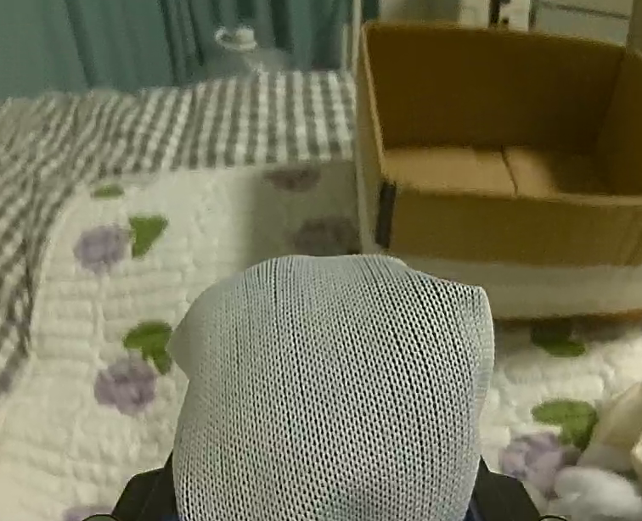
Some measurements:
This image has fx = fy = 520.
1. State how much farther from the camera the point at (262,151) is than the point at (475,239). No need to be exact.
Roughly 22 cm
2. which is deeper the point at (46,378) or the point at (531,437)
The point at (46,378)
3. Give me the range from the camera to the point at (197,494). No need to be exact.
Roughly 8 cm
4. how far away is the point at (398,142) from the camera in this shot
No need to be exact.
Roughly 41 cm
5. How far is the point at (197,494) located from the point at (475,239)? No need to be exact.
Roughly 19 cm
6. Give me the range from the camera to the point at (519,510). No need to be exact.
Roughly 8 cm
